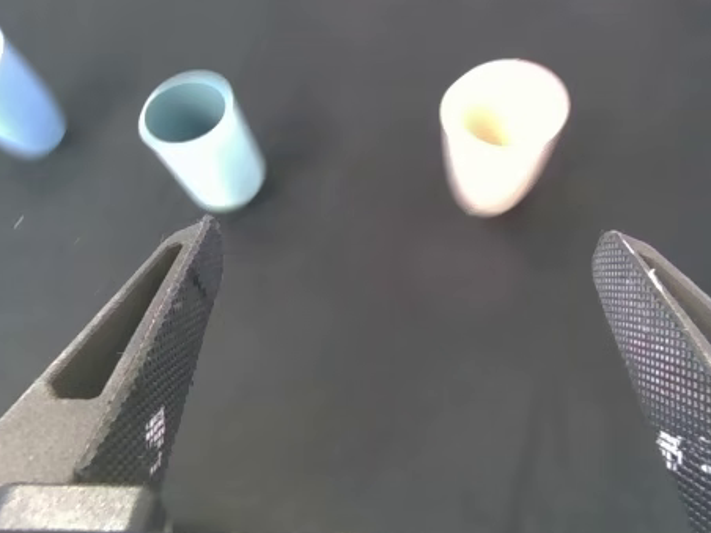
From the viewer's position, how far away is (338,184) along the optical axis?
46.3cm

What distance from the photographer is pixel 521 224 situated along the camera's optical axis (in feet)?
1.377

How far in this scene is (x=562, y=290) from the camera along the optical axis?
0.391 m

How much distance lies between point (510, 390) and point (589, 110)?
269 millimetres

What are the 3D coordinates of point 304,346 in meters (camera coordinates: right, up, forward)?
(-0.040, -0.063, 0.404)

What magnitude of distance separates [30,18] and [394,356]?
2.038ft

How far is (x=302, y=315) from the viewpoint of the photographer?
1.362 ft

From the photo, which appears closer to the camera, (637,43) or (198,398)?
(198,398)

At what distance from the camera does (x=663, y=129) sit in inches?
17.23

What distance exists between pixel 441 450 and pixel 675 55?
42.4 centimetres

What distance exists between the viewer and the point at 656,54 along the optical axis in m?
0.473

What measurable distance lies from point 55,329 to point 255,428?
0.670 ft

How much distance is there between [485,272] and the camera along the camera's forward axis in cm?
40.7

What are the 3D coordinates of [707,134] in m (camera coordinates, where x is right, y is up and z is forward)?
(0.305, 0.115, 0.430)

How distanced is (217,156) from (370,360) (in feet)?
0.643

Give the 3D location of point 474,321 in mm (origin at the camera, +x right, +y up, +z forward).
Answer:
(92, -43, 392)

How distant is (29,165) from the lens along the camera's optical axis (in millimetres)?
530

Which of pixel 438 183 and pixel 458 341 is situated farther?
pixel 438 183

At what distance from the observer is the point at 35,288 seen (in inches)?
18.30

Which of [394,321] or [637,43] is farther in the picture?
[637,43]

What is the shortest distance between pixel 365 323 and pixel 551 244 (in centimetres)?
16.3
